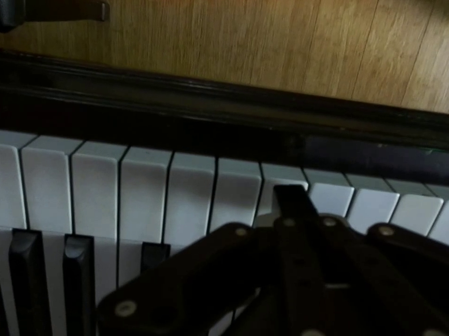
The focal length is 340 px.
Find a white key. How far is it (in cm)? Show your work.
Pixel: (376, 197)
Edge pixels: (351, 204), (396, 203)
Apparent size = √((396 − 351)² + (204 − 203)²) = 45 px
True size ≈ 2.3 cm
Distance from the camera = focal length × true size / apparent size = 340 × 2.3 / 45 = 17.4 cm
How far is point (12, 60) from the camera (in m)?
0.204
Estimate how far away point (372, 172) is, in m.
0.190
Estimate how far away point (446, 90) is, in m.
0.901
